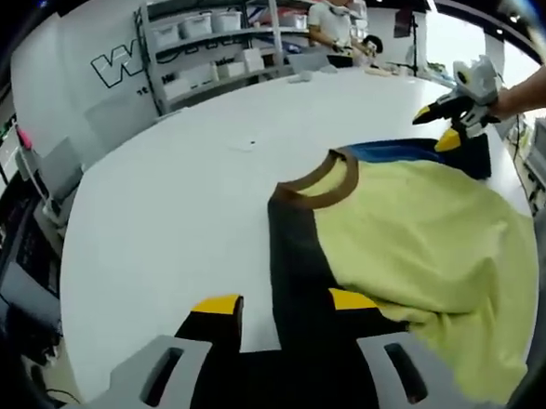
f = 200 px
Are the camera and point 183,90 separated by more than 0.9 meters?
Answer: Yes
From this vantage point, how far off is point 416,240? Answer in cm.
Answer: 16.0 centimeters, roughly.
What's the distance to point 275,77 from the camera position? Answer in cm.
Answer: Approximately 233.0 centimeters.
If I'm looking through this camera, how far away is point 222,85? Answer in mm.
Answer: It's 2190 millimeters away.
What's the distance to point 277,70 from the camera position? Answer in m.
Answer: Close to 2.114 meters.
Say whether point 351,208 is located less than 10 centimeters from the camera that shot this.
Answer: No
